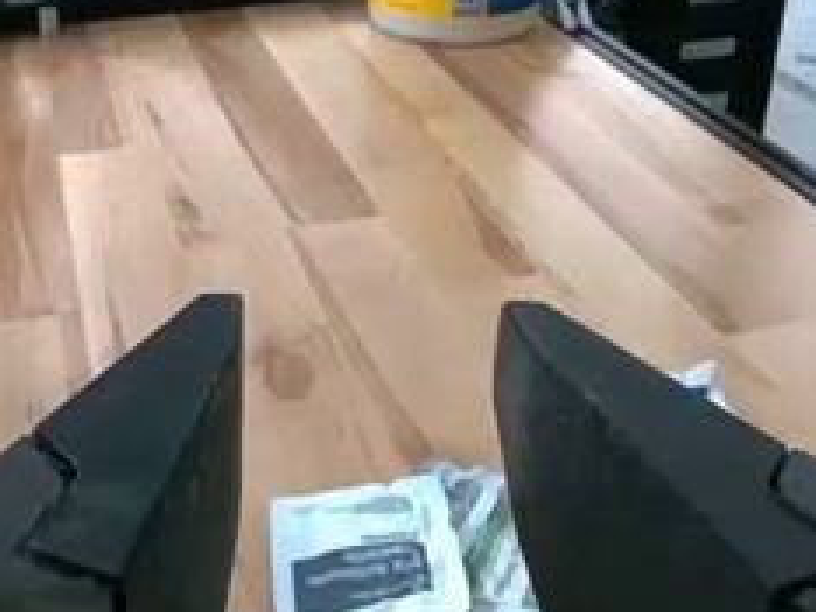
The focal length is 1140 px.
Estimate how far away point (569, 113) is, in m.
0.550
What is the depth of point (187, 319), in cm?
9.9
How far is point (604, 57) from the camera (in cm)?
61.6
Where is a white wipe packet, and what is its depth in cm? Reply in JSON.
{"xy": [365, 557], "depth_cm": 29.5}
